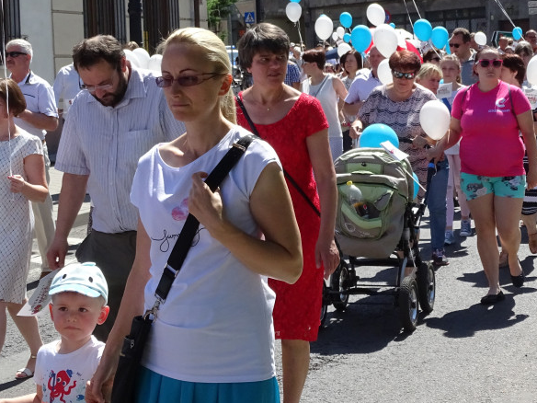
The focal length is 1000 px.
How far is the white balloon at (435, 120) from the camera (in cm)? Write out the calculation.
Endpoints: (435, 99), (435, 140)
True size ≈ 33.0 cm
Size in pixels = 140 - 99 = 41 px
Distance = focal length × true size / size in pixels = 1000 × 33.0 / 41 = 804.9 cm
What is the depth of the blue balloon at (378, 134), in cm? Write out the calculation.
Endpoints: (358, 138), (398, 138)
True size ≈ 30.8 cm
Size in pixels = 398 - 358 = 40 px
Distance = focal length × true size / size in pixels = 1000 × 30.8 / 40 = 770.0 cm
